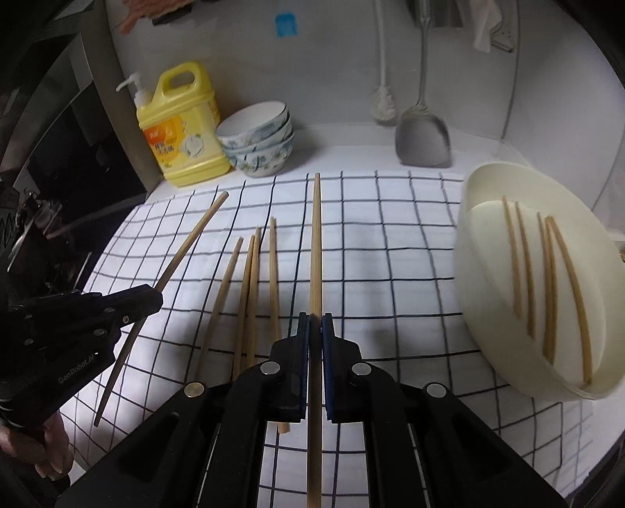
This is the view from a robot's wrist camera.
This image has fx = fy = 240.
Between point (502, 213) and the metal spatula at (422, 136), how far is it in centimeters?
16.3 centimeters
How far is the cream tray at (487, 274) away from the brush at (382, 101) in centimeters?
34.1 centimeters
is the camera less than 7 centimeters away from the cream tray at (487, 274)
no
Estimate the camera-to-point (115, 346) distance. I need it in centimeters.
20.9 centimeters
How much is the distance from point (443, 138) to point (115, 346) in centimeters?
54.3 centimeters
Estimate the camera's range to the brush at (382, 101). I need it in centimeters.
32.2 centimeters
